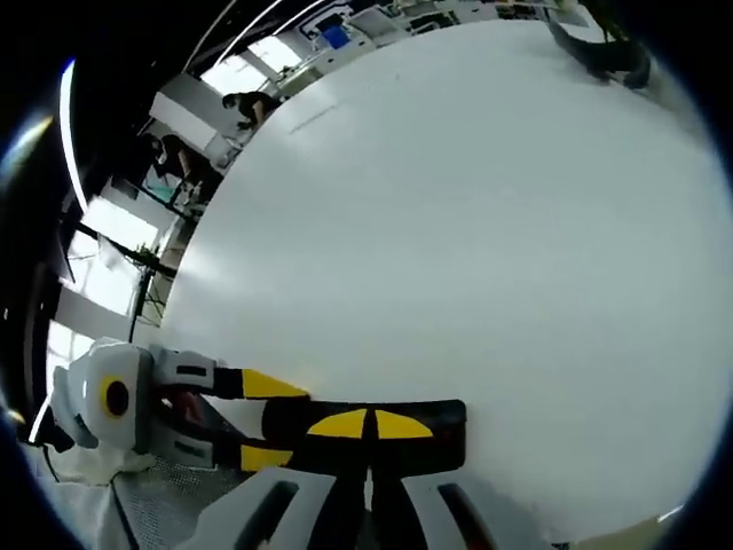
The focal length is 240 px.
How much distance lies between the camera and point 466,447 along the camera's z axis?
0.103 meters

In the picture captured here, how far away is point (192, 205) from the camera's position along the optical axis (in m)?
1.584

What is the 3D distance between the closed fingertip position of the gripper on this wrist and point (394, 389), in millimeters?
13

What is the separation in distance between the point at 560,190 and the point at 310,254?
0.732 feet

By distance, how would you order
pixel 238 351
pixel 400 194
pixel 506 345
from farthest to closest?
pixel 238 351 → pixel 400 194 → pixel 506 345

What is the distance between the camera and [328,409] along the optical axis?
0.139 metres

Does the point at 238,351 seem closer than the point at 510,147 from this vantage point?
No

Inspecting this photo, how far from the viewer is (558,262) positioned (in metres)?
0.110

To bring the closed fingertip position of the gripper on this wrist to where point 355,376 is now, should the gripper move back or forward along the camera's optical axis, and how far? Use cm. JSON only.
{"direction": "forward", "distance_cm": 2.9}

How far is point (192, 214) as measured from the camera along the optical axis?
1.612 meters

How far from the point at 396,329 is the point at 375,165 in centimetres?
17.6

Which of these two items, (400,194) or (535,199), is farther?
(400,194)

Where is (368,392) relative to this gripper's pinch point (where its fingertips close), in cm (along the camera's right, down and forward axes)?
(-1.1, 0.8, 2.0)

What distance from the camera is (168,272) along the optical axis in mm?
701

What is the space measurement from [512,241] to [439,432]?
120 millimetres

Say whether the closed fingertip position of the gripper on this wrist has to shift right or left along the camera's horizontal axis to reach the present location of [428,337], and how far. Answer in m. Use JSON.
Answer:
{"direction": "right", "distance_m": 0.025}

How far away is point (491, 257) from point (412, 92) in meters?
0.304

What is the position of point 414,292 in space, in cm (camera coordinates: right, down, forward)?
(3.0, -0.1, 15.6)

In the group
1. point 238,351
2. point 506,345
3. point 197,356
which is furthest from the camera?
point 238,351

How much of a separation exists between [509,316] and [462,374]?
0.136ft

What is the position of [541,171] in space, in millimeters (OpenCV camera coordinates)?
(130, -93, 130)

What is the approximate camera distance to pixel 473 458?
0.324ft

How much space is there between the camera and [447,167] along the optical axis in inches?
7.02

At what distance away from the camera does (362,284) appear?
0.181 metres

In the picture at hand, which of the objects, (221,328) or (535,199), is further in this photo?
(221,328)

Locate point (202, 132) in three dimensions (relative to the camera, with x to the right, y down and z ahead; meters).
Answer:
(-2.320, -2.265, 2.198)

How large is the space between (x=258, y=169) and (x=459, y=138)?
48.4 centimetres
